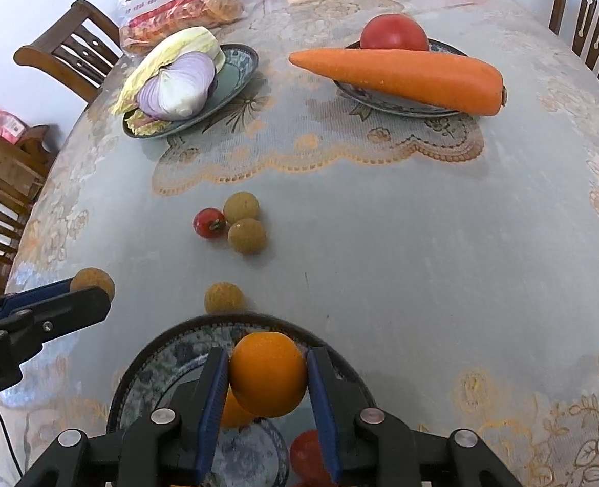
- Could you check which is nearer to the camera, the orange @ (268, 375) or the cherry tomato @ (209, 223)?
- It looks like the orange is nearer.
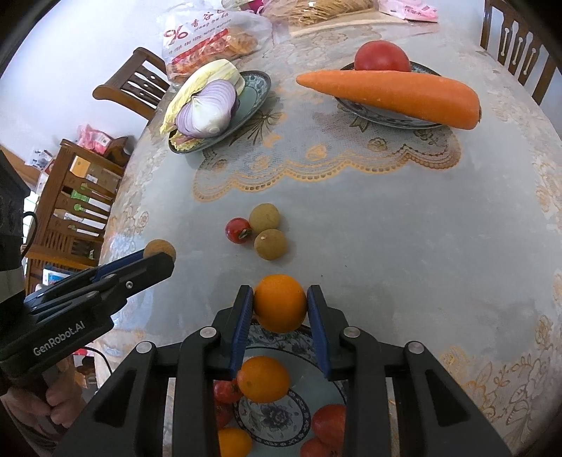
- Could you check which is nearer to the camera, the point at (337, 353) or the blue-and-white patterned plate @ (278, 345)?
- It looks like the point at (337, 353) is nearer.
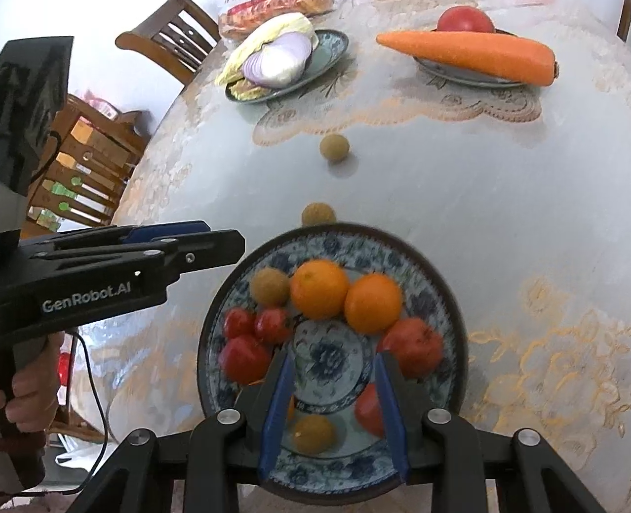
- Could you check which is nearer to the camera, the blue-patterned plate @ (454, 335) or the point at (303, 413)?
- It looks like the blue-patterned plate @ (454, 335) is nearer.
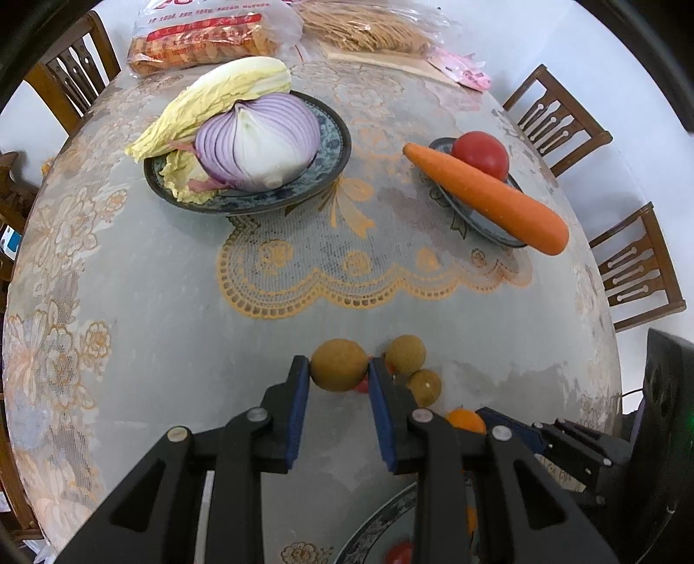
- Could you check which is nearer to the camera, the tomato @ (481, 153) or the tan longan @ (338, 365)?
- It looks like the tan longan is nearer.
